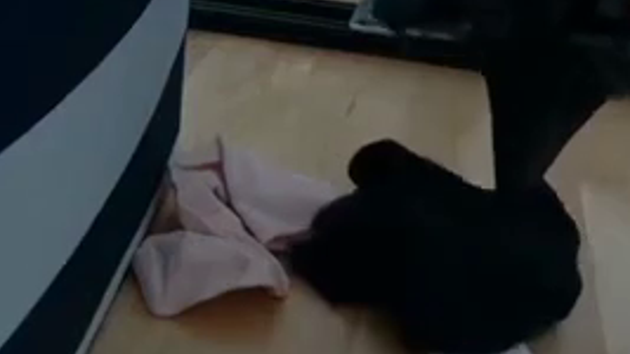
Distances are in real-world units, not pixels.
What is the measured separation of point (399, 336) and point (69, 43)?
0.21 meters

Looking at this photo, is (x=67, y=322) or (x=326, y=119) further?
(x=326, y=119)

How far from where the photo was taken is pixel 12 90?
21.1cm

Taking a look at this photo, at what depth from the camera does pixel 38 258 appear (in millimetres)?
254

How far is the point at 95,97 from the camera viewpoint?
0.897 feet

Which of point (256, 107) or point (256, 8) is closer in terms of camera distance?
point (256, 107)

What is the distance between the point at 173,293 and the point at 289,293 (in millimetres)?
59

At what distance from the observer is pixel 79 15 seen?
0.24 m

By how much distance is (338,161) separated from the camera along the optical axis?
52.8cm

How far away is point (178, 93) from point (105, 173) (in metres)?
0.15

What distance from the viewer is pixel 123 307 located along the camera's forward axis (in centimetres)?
38.7

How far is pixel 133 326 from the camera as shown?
14.80 inches

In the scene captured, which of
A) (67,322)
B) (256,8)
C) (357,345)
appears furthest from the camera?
(256,8)

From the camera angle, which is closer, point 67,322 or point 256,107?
point 67,322

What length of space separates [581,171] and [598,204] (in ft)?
0.14

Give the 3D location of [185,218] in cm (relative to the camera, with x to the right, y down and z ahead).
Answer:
(-6.6, 2.3, 40.8)

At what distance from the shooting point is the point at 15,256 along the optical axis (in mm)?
235

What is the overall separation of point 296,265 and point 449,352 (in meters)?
0.10

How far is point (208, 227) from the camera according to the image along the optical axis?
0.40m

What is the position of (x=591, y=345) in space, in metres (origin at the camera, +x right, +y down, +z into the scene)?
(0.143, 0.087, 0.375)

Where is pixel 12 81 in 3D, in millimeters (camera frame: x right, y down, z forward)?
(-76, -23, 210)

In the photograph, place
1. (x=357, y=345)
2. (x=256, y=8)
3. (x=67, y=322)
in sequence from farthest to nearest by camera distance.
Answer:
(x=256, y=8) > (x=357, y=345) > (x=67, y=322)

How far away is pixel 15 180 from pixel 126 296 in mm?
181
